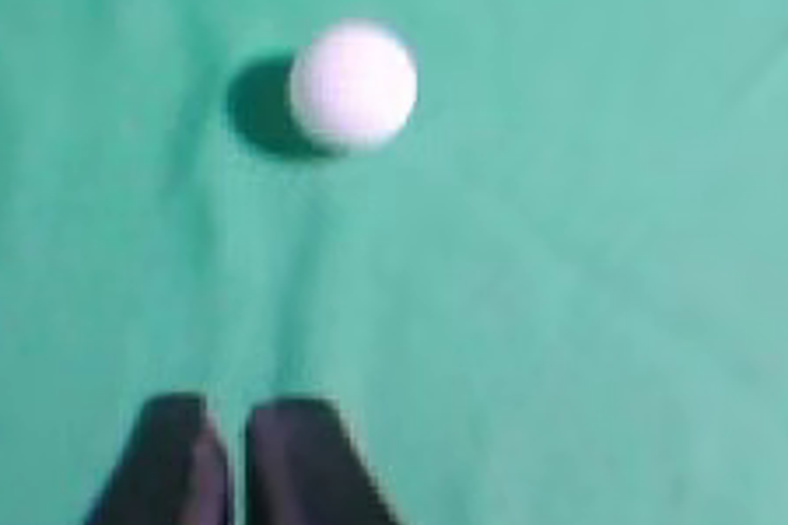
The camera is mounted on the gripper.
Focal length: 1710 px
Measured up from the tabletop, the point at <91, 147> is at 0.000 m.
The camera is 0.520 m above the tabletop.
